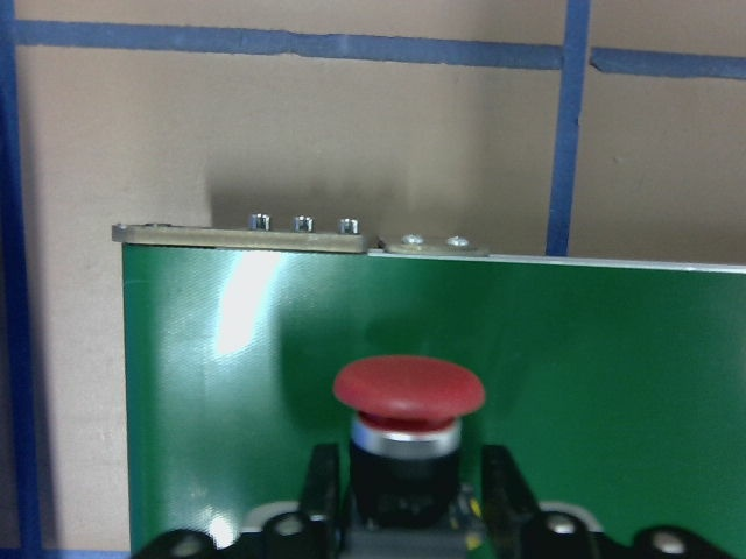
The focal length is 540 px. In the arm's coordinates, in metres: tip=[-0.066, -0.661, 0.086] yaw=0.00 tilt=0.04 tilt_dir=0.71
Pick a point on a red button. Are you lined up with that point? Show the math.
Red button: at (408, 402)
Spot straight below the gripper: (418, 475)
Gap right in the image ≈ -0.004 m
Gap up in the image ≈ 0.029 m
Image right, in the arm's axes = (cos(yaw), sin(yaw)) = (cos(0.00), sin(0.00)) = (1.000, 0.000)
Image up, in the arm's axes = (-sin(yaw), cos(yaw)) = (0.000, 1.000)
Move = gap right × image right + gap up × image up = -0.004 × (1.000, 0.000) + 0.029 × (0.000, 1.000) = (-0.004, 0.029) m
Goal = tip + move = (-0.066, -0.661) + (-0.004, 0.029) = (-0.070, -0.632) m
Length of the move = √((-0.004)² + 0.029²) = 0.029 m
Lined up (within 0.02 m)? 0.029 ≥ 0.02, so no
